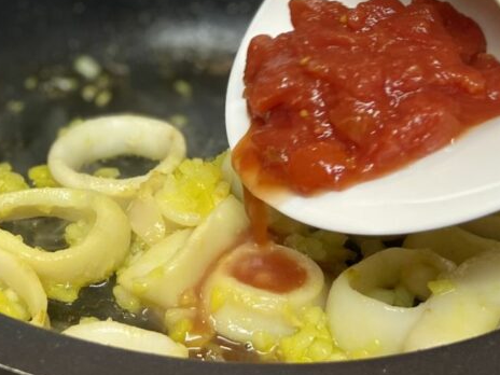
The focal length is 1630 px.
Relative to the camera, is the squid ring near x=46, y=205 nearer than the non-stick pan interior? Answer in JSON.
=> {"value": true}
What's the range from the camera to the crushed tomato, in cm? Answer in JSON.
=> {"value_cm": 49.4}
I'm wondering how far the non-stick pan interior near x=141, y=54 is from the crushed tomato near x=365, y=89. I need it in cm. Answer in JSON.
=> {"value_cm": 18.0}
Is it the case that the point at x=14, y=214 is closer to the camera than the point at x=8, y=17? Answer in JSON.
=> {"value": true}
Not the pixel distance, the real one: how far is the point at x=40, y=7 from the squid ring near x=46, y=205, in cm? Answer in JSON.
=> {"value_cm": 12.8}
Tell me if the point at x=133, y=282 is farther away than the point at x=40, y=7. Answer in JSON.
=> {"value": false}
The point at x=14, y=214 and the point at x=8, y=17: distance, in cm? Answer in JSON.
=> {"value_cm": 11.6}
